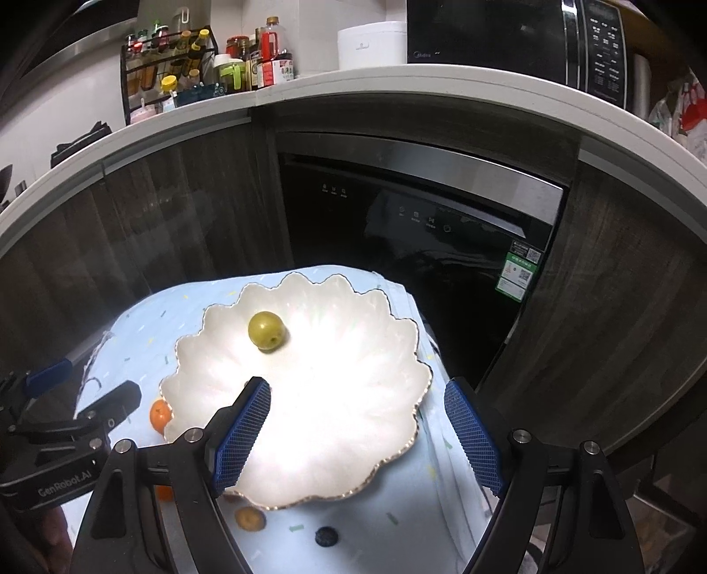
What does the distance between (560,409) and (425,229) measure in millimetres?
393

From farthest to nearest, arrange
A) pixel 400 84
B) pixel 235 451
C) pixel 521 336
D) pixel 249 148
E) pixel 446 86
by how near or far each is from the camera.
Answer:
pixel 249 148, pixel 521 336, pixel 400 84, pixel 446 86, pixel 235 451

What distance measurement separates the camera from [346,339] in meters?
0.338

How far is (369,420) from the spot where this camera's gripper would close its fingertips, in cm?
15.8

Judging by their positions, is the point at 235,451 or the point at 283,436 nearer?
the point at 235,451

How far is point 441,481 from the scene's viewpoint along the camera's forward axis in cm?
21.3

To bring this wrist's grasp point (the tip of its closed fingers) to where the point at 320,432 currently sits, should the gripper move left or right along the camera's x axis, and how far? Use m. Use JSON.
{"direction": "left", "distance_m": 0.038}

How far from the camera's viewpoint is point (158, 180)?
419mm

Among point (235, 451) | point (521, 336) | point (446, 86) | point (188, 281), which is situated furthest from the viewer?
point (188, 281)

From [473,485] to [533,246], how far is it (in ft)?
0.930

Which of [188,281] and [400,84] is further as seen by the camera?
[188,281]

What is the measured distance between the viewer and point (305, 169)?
52.6 centimetres

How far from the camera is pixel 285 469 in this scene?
226mm

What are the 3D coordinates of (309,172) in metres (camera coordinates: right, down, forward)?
(-0.098, -0.279, 0.522)

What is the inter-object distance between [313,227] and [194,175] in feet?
1.031

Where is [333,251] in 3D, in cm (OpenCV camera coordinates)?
(-5.0, -12.2, 61.6)

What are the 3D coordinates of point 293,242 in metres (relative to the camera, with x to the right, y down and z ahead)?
(-0.173, -0.172, 0.727)

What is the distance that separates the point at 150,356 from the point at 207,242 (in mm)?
349

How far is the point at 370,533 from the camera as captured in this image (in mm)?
181

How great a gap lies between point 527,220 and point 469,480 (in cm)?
30.1

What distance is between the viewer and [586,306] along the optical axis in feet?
0.842

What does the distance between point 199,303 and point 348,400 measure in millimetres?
320

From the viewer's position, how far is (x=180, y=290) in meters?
0.455

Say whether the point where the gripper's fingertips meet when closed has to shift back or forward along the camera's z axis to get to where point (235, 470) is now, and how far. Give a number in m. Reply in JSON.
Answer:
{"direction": "back", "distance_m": 0.058}

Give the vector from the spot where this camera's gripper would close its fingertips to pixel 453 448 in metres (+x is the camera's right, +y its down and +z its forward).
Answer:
(0.099, 0.112, 0.109)

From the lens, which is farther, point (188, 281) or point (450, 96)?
point (188, 281)

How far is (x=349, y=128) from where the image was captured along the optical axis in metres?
0.391
